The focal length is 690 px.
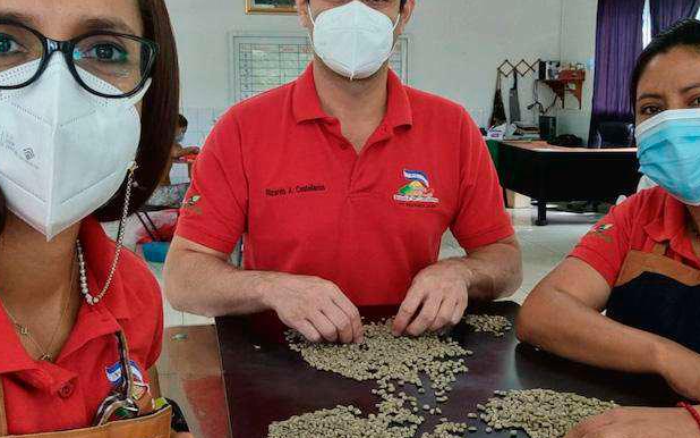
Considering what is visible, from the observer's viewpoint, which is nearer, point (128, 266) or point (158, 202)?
point (128, 266)

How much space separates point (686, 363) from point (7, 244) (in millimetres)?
1157

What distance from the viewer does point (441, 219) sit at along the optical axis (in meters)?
2.05

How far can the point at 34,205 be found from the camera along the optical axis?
92 centimetres

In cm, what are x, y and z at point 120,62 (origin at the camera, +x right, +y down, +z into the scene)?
(-33, -23, 98)

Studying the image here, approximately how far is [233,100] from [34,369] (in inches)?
330

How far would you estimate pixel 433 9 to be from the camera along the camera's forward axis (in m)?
9.36

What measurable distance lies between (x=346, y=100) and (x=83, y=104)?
1169 mm

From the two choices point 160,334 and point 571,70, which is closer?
point 160,334

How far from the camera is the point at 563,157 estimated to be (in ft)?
23.5

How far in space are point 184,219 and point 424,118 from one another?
0.78 metres

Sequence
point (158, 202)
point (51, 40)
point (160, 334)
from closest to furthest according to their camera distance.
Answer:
point (51, 40), point (160, 334), point (158, 202)

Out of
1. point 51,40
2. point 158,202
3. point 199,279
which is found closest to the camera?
point 51,40

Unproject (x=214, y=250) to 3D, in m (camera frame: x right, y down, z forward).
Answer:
(-0.38, 0.09, 1.92)

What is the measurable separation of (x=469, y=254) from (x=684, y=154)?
2.22 feet

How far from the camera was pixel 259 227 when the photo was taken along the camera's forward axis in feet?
6.48

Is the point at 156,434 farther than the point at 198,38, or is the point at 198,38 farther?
the point at 198,38

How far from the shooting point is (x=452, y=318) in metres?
1.51

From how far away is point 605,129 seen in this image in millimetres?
8491

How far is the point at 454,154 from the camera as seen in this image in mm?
2072

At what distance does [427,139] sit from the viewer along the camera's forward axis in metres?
2.06

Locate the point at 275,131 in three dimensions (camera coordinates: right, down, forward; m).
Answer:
(-0.22, -0.26, 1.99)

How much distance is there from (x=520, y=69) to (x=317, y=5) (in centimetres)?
834
